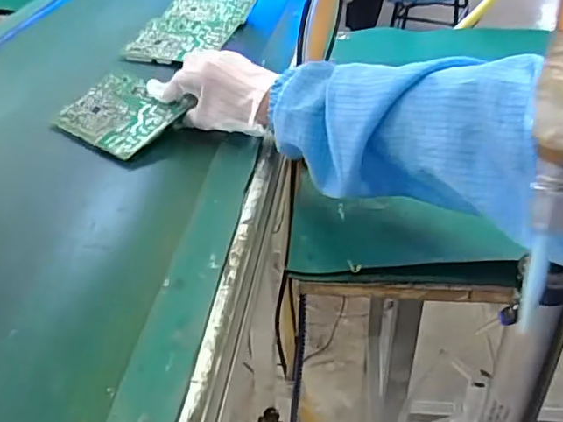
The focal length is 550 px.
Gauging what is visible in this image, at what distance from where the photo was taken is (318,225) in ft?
1.707

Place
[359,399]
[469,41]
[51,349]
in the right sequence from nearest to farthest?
[51,349] < [469,41] < [359,399]

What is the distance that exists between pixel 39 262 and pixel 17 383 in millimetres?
110

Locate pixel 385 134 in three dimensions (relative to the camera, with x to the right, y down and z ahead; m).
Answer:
(0.083, -0.061, 0.438)

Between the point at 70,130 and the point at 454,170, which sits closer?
the point at 454,170

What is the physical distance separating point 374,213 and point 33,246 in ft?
0.984

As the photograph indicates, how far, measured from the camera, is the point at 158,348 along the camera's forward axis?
34.6cm

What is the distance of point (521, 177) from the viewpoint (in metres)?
0.375

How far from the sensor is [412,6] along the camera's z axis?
2540mm

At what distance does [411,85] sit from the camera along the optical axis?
0.413 meters

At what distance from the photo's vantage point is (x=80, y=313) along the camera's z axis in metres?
0.382

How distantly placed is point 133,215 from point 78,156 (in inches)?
4.81

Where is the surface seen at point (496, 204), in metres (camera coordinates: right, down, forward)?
(0.155, -0.005, 0.393)

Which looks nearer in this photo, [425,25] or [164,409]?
[164,409]

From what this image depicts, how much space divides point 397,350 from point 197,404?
0.403 metres

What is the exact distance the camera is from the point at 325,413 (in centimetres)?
117.0

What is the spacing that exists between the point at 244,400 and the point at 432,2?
2.075 m

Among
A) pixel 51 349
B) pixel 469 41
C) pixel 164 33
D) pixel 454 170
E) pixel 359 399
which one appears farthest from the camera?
pixel 359 399

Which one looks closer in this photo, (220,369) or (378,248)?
(220,369)

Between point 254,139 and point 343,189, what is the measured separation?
11.1 cm

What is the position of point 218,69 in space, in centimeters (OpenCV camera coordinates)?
(-5.8, -13.1, 51.4)

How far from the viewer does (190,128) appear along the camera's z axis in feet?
1.904

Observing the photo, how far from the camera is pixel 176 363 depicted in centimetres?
33.8
